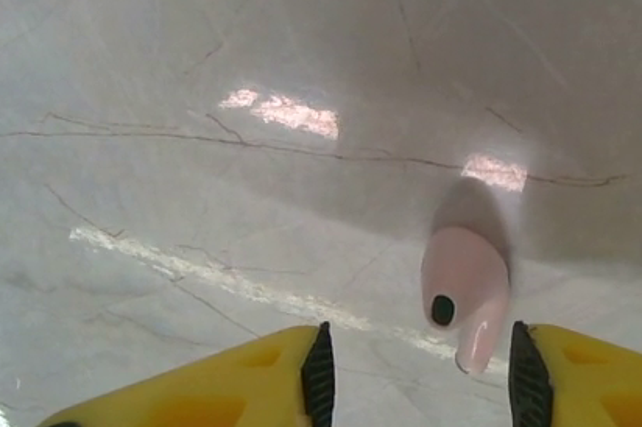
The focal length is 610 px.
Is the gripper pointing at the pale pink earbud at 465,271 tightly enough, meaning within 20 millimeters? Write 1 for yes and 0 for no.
1
